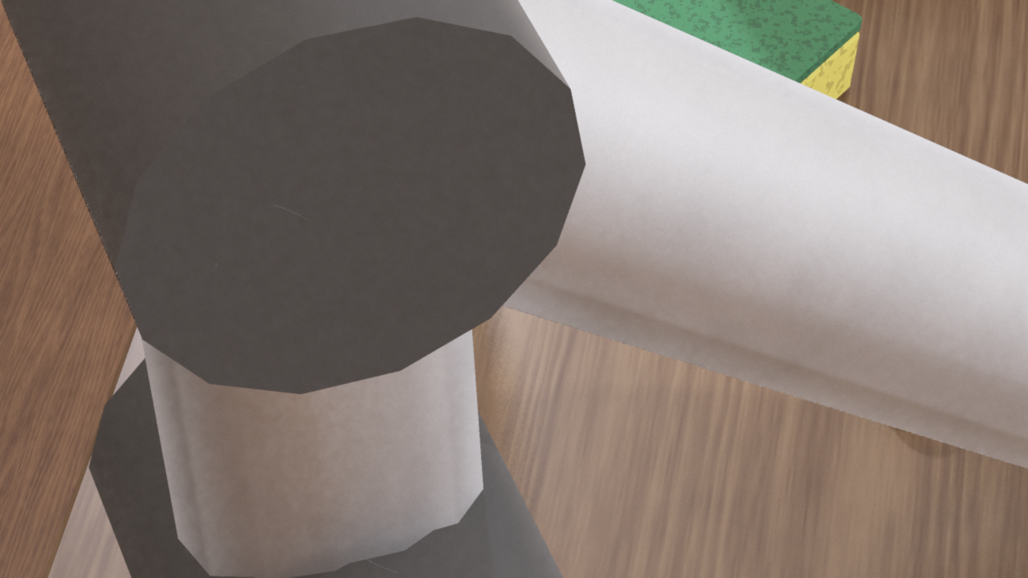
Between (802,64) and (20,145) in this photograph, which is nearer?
(802,64)

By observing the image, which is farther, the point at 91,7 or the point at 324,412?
the point at 324,412

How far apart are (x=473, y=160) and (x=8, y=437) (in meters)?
1.282

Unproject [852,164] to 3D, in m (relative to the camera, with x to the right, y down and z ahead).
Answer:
(0.076, -0.028, 0.714)

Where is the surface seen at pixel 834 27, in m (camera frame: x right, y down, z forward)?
(0.111, -0.090, 1.098)

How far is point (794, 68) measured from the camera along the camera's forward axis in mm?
1081

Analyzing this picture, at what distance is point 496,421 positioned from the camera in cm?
99.9

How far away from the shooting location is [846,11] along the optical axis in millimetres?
1105

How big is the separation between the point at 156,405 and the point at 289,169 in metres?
0.118

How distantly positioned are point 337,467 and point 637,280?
0.075m

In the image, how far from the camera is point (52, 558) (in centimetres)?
94.8

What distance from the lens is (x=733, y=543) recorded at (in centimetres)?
96.9

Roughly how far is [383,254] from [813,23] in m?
0.527

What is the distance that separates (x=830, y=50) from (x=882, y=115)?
0.039 meters

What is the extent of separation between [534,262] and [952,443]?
22.4 cm

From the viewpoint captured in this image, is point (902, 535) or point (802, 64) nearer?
point (902, 535)

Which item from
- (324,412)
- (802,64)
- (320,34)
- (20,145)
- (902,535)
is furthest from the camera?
(20,145)

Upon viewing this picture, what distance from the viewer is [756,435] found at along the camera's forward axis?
1.002 metres

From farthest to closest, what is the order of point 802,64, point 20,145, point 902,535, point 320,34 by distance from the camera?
point 20,145, point 802,64, point 902,535, point 320,34

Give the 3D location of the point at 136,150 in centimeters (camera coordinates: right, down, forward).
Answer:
(-6.7, -2.4, 56.2)

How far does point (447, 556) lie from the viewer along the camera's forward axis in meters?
0.682

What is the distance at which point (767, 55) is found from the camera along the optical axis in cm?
108.5

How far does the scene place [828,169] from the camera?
703 mm
